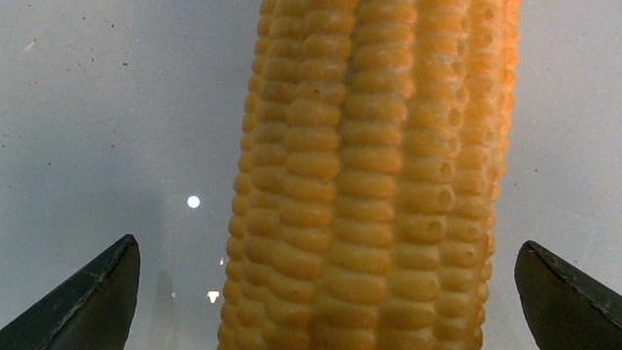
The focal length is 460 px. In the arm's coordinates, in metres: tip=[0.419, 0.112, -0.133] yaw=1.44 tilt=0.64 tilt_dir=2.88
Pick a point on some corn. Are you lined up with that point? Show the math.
Corn: pixel (382, 160)
Going straight down, the gripper lands at: (325, 254)
Gap right in the image ≈ 0.001 m
Gap up in the image ≈ 0.017 m
Image right, in the arm's axes = (cos(yaw), sin(yaw)) = (cos(1.44), sin(1.44)) = (0.130, 0.991)
Image up, in the arm's axes = (-sin(yaw), cos(yaw)) = (-0.991, 0.130)
Move = gap right × image right + gap up × image up = 0.001 × (0.130, 0.991) + 0.017 × (-0.991, 0.130) = (-0.017, 0.003) m
Target = tip + move = (0.419, 0.112) + (-0.017, 0.003) = (0.402, 0.115) m
Length of the move = √((-0.017)² + 0.003²) = 0.017 m
Lined up (within 0.02 m)? 0.017 < 0.02, so yes
